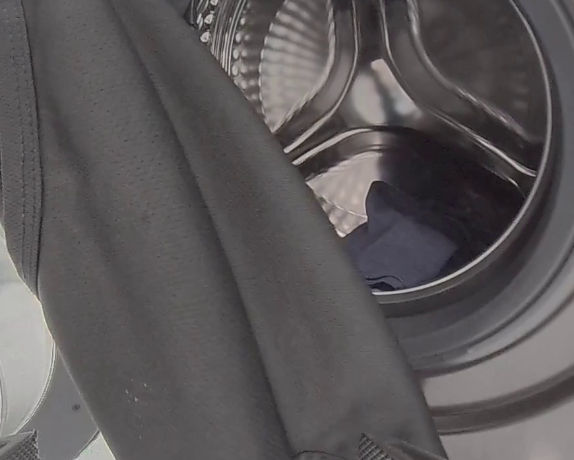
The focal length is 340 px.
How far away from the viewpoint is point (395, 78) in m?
0.410

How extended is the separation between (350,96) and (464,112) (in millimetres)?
143

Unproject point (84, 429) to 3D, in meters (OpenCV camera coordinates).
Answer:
(-0.197, 0.204, 0.270)

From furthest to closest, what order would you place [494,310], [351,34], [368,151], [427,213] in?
[368,151] → [351,34] → [427,213] → [494,310]

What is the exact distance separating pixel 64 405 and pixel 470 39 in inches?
23.34

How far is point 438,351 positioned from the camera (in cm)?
21.9

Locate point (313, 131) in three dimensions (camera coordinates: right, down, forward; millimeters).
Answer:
(40, -139, 496)

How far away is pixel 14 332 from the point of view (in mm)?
223

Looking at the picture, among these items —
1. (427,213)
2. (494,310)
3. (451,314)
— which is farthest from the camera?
(427,213)

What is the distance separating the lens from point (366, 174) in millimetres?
492

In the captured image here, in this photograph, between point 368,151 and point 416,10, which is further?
point 368,151

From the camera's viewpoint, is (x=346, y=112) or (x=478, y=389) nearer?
(x=478, y=389)

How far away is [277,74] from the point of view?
47.1 centimetres

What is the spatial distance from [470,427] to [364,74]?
0.388 meters

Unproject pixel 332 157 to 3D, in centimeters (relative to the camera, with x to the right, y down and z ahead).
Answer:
(6.7, -10.4, 50.6)

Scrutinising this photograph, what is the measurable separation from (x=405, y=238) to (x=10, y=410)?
42.1cm

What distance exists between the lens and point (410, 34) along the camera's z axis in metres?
0.380

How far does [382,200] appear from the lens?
360 millimetres

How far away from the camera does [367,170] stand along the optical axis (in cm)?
48.9

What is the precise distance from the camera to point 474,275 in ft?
0.828

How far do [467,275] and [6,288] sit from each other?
0.370 meters

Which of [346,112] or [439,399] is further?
[346,112]

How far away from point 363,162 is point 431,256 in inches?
8.21
